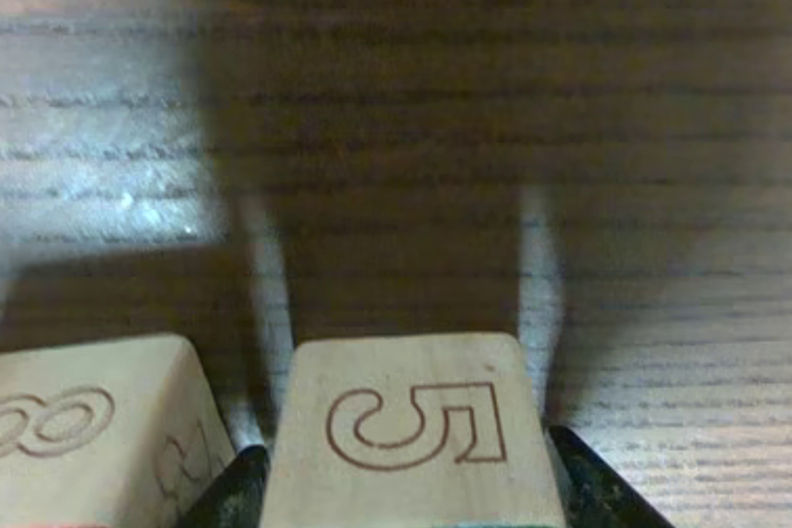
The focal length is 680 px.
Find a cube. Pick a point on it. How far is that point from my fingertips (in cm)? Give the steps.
Where the fingertips would meet: pixel (390, 497), depth ~ 9.5 cm
Cube: pixel (413, 522), depth ~ 7.2 cm
Ahead = object depth - fingertip depth = 7.2 - 9.5 = -2.3 cm
Right of the fingertips ~ 0.3 cm
Down from the fingertips ~ -0.6 cm
Distance = sqrt(ahead**2 + right**2 + down**2) = sqrt((-2.3)**2 + 0.3**2 + (-0.6)**2) = 2.4 cm
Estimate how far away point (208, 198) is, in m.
0.080
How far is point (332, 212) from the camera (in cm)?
8.1
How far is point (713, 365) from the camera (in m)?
0.092
